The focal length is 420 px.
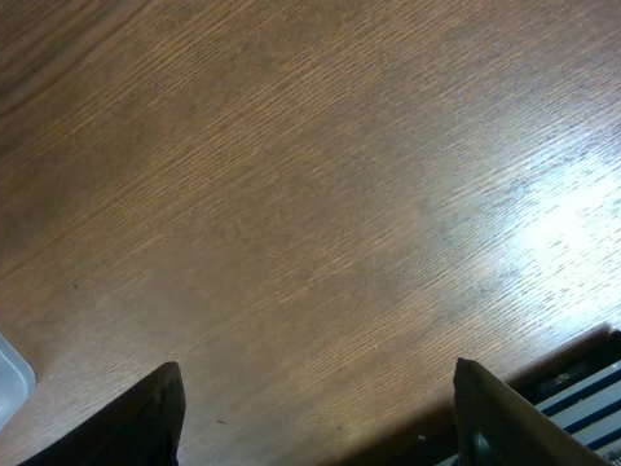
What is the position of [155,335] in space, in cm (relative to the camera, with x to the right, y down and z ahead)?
(-9.9, 6.6, 26.9)

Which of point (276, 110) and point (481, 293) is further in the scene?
point (481, 293)

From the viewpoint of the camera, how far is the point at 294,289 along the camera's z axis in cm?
26.2

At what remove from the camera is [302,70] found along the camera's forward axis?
0.760 ft

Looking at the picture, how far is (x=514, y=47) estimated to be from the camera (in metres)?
0.229

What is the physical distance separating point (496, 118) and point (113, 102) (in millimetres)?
217

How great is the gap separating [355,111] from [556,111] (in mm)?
115

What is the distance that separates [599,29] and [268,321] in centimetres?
25.2

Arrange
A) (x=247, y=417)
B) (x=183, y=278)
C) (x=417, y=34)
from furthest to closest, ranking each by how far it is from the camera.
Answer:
(x=247, y=417) > (x=183, y=278) > (x=417, y=34)

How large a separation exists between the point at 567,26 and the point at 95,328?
33.1cm

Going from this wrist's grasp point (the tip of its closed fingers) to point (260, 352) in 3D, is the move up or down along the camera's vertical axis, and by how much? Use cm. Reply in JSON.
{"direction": "down", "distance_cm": 4.3}

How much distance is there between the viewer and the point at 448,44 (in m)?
0.229

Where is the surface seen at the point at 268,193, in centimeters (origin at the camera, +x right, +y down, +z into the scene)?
(-2.5, -2.3, 24.8)

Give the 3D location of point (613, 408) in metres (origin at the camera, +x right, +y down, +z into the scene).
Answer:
(0.191, 0.110, 0.262)

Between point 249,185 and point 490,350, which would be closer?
point 249,185

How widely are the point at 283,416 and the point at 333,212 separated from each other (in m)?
0.143

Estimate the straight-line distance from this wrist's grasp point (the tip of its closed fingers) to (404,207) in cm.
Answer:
17.2

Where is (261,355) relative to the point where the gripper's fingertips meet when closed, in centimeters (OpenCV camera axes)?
(-3.1, 4.5, 17.8)

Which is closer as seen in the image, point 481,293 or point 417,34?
point 417,34

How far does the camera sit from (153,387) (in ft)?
0.262

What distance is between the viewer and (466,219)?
0.251m

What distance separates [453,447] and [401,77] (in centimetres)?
23.5

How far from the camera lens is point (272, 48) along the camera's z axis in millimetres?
229

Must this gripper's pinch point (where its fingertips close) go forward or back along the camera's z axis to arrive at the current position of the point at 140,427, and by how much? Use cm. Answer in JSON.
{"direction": "back", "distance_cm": 2.1}

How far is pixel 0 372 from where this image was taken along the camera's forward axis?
0.269 metres

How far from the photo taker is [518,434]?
0.213ft

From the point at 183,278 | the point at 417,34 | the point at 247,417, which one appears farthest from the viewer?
the point at 247,417
